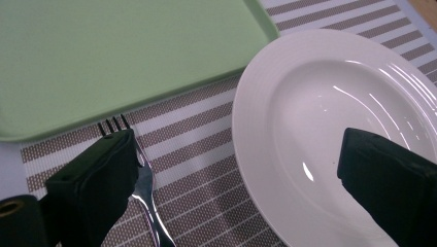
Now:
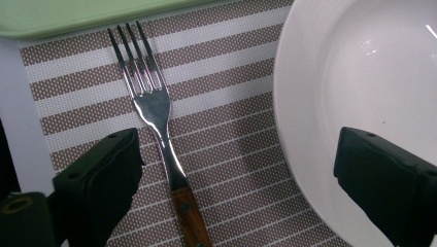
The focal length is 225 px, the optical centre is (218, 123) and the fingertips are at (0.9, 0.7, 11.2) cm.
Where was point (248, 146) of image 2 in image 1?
[226, 203]
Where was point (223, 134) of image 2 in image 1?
[202, 195]
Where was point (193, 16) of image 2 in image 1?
[165, 104]
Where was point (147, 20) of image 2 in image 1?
[129, 112]
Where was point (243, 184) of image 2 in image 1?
[228, 240]
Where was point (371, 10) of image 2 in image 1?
[294, 84]
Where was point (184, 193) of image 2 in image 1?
out of view
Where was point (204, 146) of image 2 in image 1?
[187, 209]
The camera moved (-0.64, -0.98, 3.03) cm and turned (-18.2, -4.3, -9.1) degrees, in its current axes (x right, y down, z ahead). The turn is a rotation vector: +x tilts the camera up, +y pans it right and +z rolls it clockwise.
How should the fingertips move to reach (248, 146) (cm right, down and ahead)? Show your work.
Same point in image 1: (226, 203)
Lens distortion: small
With the camera's turn undone = (226, 203) rotated by (18.2, 4.3, 9.1) degrees = (236, 130)
Shift in y = 130 - 146 = -16 px
Pixels from centre = 130 - 123 = 7 px
Depth = (focal length × move down - pixels from centre × move ahead) / shift = (225 × (-0.98) - 7 × 3.03) / (-16) = (-220.5 - 21.21) / (-16) = -241.71 / (-16) = 15.1 cm
Right of the camera = (x - centre x) × depth / focal length = (248 - 218) × 15.1 / 225 = 2.0 cm
Down from the camera = (y - centre y) × depth / focal length = (146 - 123) × 15.1 / 225 = 1.5 cm
Offset = (right, down, depth) - fingertips = (2.0, 1.5, 15.1) - (0.9, 0.7, 11.2) = (1.1, 0.8, 3.9) cm
Would closing now pinch that exact spot? no
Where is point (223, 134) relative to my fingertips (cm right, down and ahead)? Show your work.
Same point in image 1: (202, 195)
Lens distortion: small, but the point shifts too little to triangulate reliably
Depth by eye ≈ 15.4 cm
Right of the camera = (x - centre x) × depth / focal length = (223 - 218) × 15.4 / 225 = 0.3 cm
Down from the camera = (y - centre y) × depth / focal length = (134 - 123) × 15.4 / 225 = 0.8 cm
Offset = (right, down, depth) - fingertips = (0.3, 0.8, 15.4) - (0.9, 0.7, 11.2) = (-0.6, 0.1, 4.2) cm
Would closing now pinch that exact spot? no
